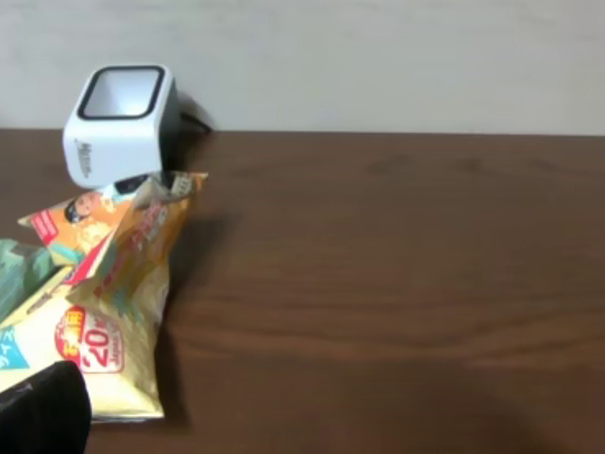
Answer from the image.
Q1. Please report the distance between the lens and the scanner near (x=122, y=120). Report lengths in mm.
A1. 491

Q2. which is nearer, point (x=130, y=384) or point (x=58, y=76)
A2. point (x=130, y=384)

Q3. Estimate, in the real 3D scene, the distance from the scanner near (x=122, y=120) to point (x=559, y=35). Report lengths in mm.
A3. 442

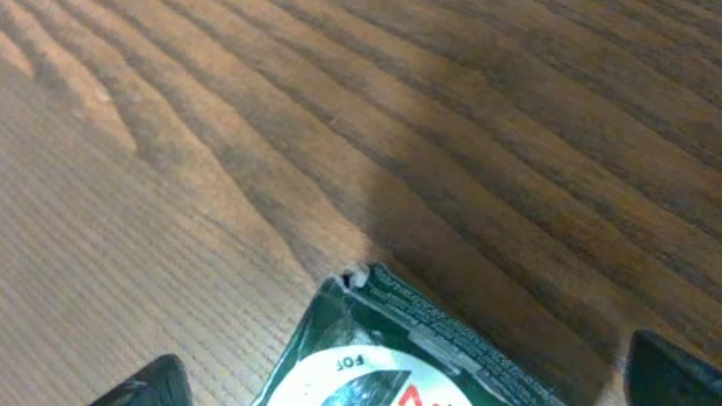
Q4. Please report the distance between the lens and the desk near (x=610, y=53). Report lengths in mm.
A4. 117

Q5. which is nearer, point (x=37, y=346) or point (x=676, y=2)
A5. point (x=676, y=2)

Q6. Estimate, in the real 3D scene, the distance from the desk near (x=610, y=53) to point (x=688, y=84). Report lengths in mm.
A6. 18

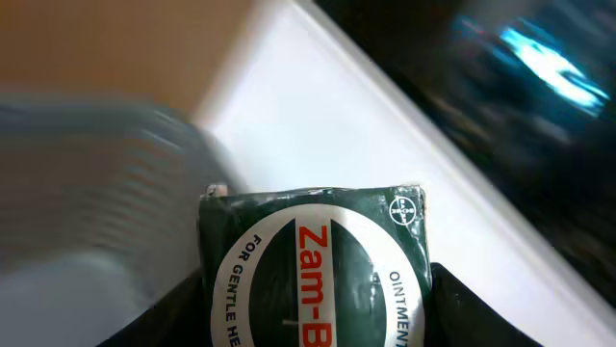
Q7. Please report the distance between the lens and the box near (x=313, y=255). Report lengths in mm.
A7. 71

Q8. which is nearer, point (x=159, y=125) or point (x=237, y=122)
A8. point (x=159, y=125)

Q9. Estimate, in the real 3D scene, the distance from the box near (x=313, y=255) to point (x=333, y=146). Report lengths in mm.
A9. 504

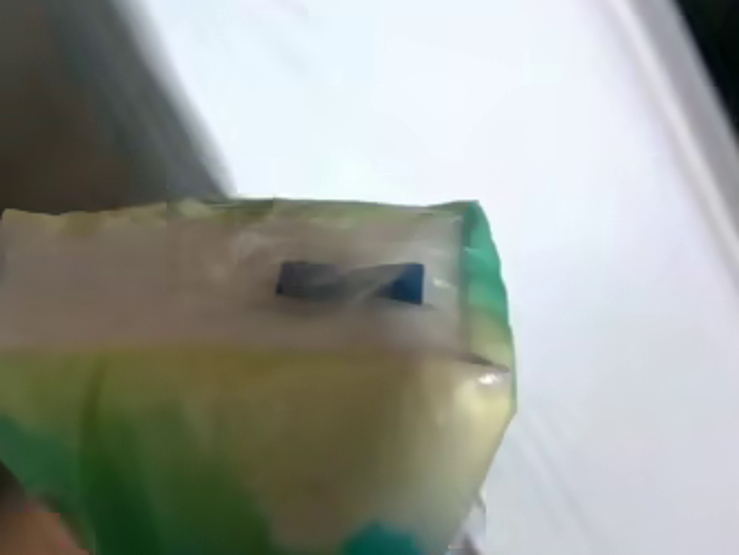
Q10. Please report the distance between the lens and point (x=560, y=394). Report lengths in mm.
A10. 667

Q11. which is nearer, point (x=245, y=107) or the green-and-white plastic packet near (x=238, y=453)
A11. green-and-white plastic packet near (x=238, y=453)

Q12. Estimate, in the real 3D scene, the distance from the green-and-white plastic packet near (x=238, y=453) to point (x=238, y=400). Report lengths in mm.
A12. 5

